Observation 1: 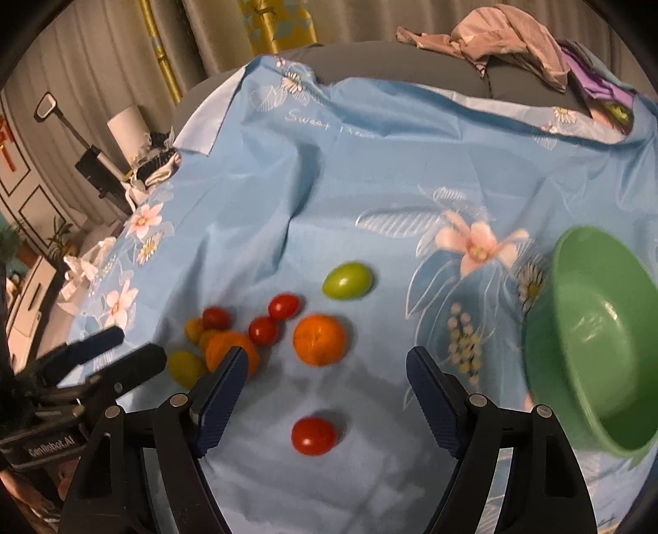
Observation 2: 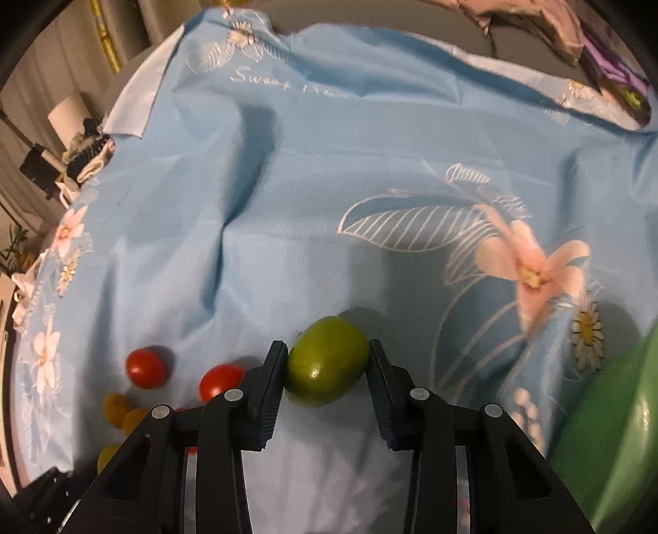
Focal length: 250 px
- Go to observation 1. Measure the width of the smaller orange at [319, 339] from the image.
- Approximately 4.2cm.
